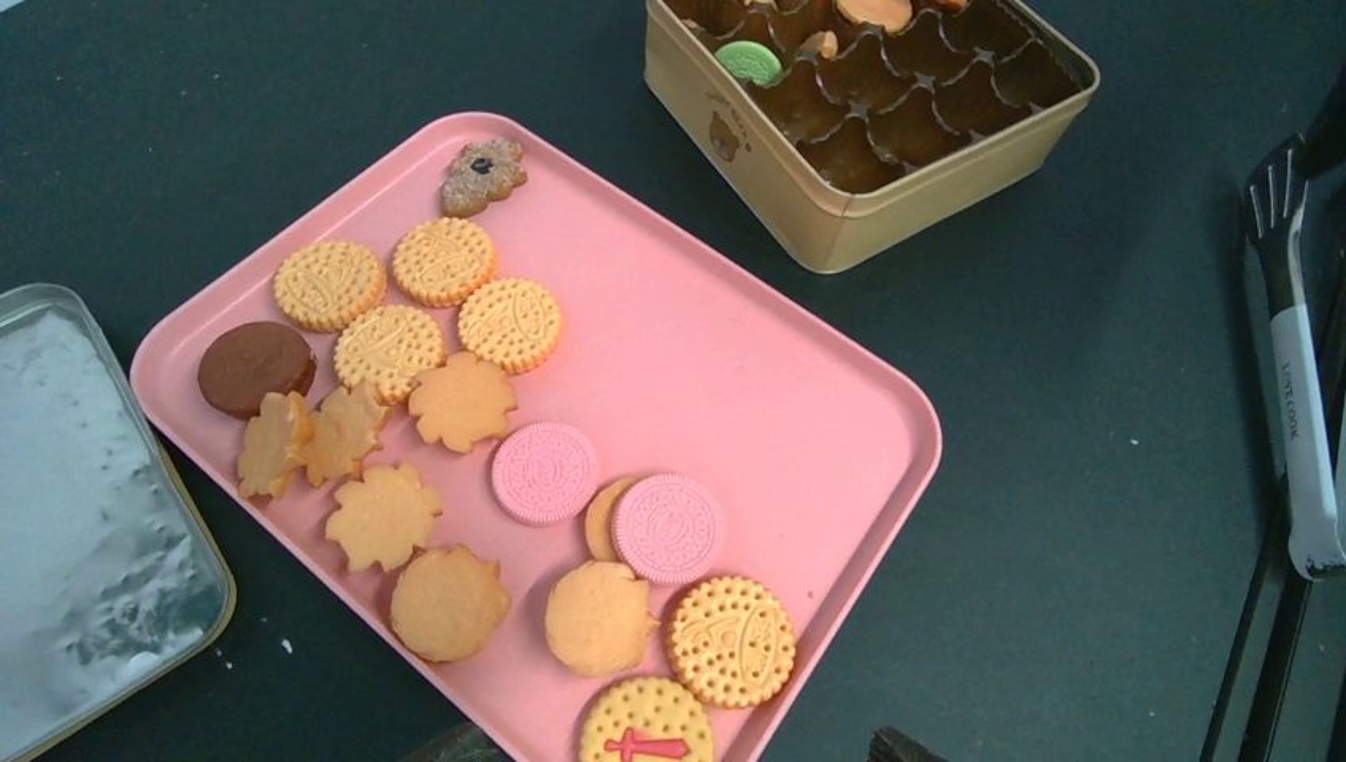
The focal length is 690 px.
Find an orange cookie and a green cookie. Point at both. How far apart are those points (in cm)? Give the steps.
Orange cookie: at (278, 432), depth ≈ 26.6 cm
Green cookie: at (745, 56), depth ≈ 35.7 cm
Gap in the image plane ≈ 26.8 cm
Depth gap = 35.7 - 26.6 = 9.1 cm
Distance = √(gap in the image plane² + depth gap²) = √(26.8² + 9.1²) = 28.3 cm
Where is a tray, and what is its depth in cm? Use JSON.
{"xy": [708, 381], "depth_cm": 31.6}
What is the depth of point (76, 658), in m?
0.247
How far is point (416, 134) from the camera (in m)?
0.356
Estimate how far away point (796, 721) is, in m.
0.259
